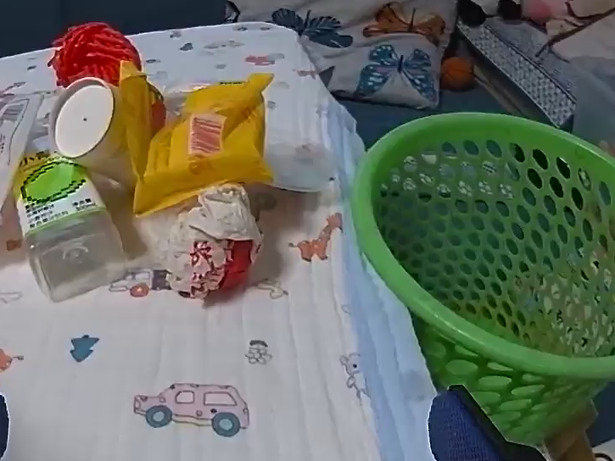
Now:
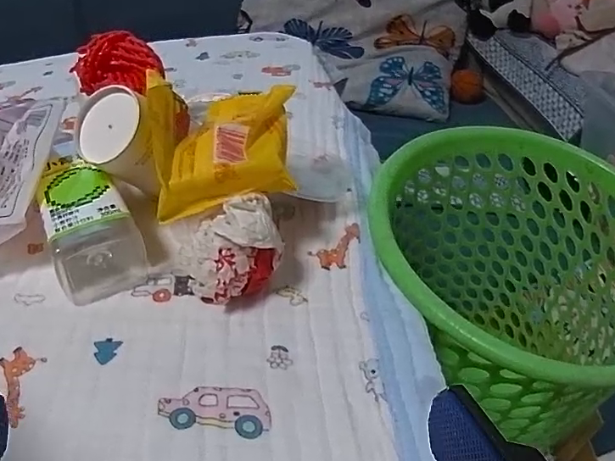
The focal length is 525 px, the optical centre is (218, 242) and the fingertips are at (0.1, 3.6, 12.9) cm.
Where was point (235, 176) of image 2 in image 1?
[210, 167]
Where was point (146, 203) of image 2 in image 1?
[124, 197]
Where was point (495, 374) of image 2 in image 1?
[483, 367]
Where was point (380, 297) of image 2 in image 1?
[362, 288]
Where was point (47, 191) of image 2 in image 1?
[24, 187]
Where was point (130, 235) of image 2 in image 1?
[106, 229]
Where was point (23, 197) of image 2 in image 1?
out of view
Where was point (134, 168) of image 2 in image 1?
[109, 161]
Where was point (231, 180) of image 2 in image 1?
[206, 172]
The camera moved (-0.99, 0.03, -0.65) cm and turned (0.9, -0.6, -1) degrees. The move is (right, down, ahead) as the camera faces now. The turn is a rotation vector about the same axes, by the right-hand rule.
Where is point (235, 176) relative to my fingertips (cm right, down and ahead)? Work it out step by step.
In image 1: (210, 167)
Lens distortion: small
Without the rotation = (210, 167) rotated by (-0.9, 0.6, 1) degrees = (217, 175)
Shift in x = 217 - 235 = -18 px
Pixels from centre = 217 - 218 = -1 px
Depth = (focal length · move right - pixels from centre · move ahead) / shift = (525 · (-0.99) - (-1) · (-0.65)) / (-18) = (-519.75 - 0.65) / (-18) = -520.4 / (-18) = 28.9 cm
Right of the camera = (x - centre x) · depth / focal length = (235 - 218) · 28.9 / 525 = 0.9 cm
Down from the camera = (y - centre y) · depth / focal length = (176 - 242) · 28.9 / 525 = -3.6 cm
Offset = (right, down, depth) - fingertips = (0.9, -3.6, 28.9) - (0.1, 3.6, 12.9) = (0.8, -7.2, 16.0) cm
Between the fingers? no
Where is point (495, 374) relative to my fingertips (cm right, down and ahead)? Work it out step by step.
In image 1: (483, 367)
Lens distortion: too large to triangulate
Depth by eye ≈ 26.0 cm
Right of the camera ≈ 15.7 cm
Down from the camera ≈ 7.5 cm
Offset = (right, down, depth) - fingertips = (15.7, 7.5, 26.0) - (0.1, 3.6, 12.9) = (15.6, 3.9, 13.1) cm
Between the fingers? no
